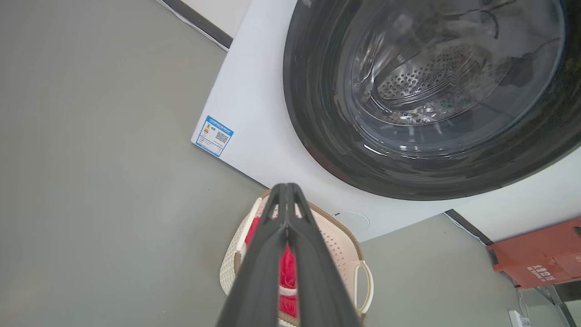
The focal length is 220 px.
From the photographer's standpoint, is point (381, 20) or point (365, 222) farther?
point (365, 222)

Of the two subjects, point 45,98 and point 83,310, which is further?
point 45,98

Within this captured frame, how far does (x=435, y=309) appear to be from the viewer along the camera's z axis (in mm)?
886

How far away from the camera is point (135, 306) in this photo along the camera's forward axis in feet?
1.280

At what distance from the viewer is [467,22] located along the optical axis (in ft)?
1.108

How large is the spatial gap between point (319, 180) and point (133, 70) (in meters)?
0.630

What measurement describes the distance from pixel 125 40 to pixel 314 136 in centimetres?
68.2

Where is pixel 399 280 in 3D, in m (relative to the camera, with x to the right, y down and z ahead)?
(0.415, 0.412, 0.840)

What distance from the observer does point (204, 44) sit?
897mm

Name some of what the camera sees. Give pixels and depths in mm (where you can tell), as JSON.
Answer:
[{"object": "basket", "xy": [338, 240], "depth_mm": 590}, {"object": "red-brown box", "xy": [535, 258]}]

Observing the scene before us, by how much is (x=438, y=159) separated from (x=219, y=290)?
0.556 meters

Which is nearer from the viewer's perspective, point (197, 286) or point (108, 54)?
point (197, 286)

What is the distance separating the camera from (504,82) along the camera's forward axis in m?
0.375

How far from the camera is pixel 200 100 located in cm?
73.5

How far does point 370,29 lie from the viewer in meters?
0.370

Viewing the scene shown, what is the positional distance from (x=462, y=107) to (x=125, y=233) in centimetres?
71.2

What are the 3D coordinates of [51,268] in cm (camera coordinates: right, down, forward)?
(-39.8, 16.1, 35.2)

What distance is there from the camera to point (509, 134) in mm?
407
